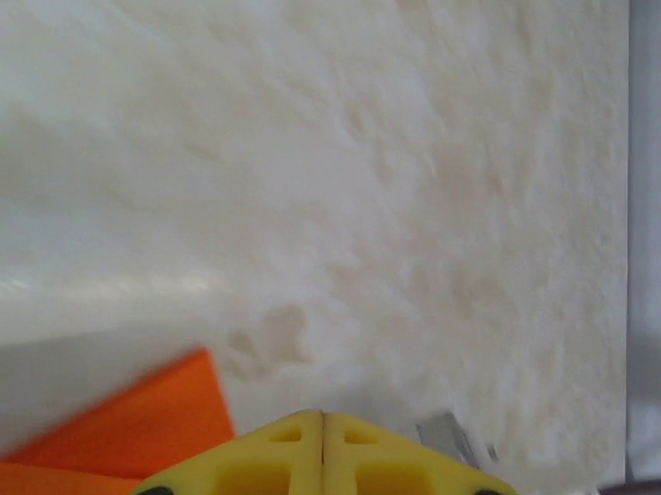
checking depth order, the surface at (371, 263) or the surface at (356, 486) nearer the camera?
surface at (356, 486)

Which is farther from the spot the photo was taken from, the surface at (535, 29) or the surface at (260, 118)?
surface at (535, 29)

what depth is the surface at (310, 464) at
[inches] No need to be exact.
3

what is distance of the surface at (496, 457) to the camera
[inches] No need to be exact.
13

